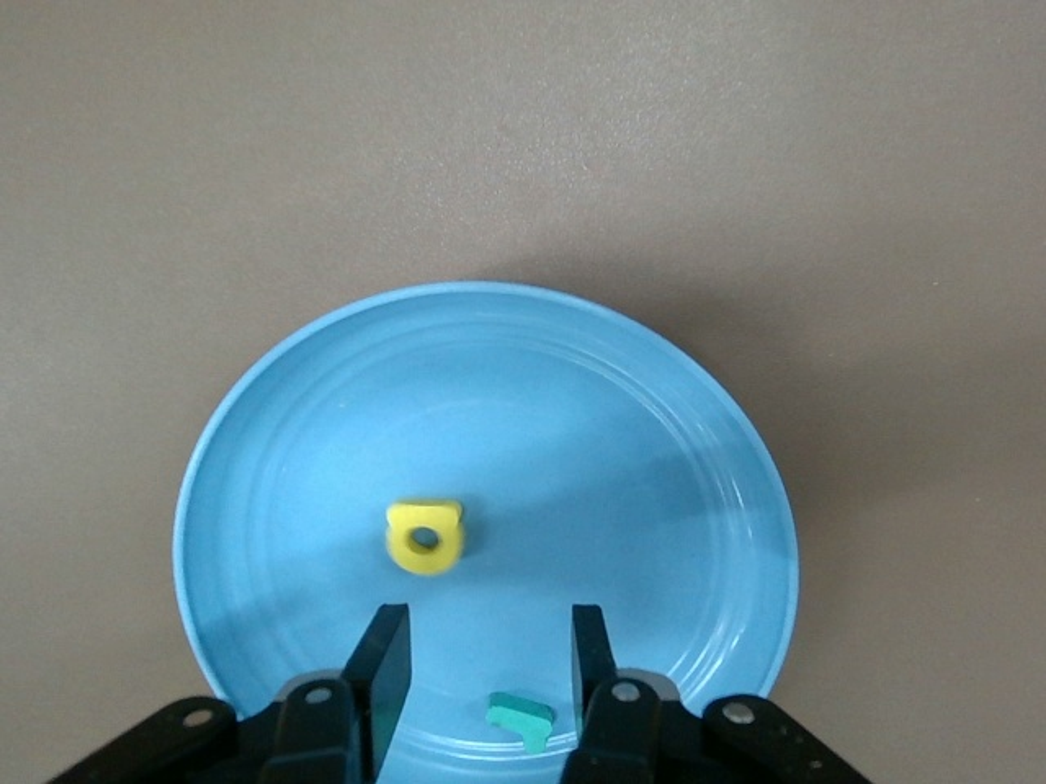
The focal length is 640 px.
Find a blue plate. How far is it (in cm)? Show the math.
Position in the image: (615, 482)
Edges: (175, 533), (793, 533)
Apparent size = 793 - 175 = 618 px
True size ≈ 19.0 cm
Depth = focal length · true size / apparent size = 640 · 19.0 / 618 = 19.7 cm
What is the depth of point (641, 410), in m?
0.198
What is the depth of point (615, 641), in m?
0.222
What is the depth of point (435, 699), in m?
0.231
